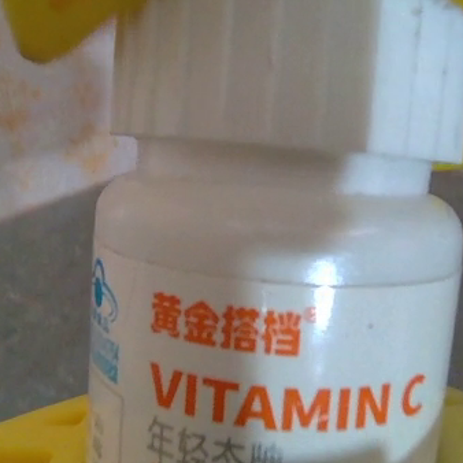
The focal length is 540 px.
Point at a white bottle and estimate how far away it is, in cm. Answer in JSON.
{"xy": [278, 255], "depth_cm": 4.6}
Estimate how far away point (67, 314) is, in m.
0.356
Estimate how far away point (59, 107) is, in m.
0.486
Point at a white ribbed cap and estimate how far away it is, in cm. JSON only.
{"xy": [291, 58], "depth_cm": 4.6}
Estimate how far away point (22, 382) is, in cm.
30.2
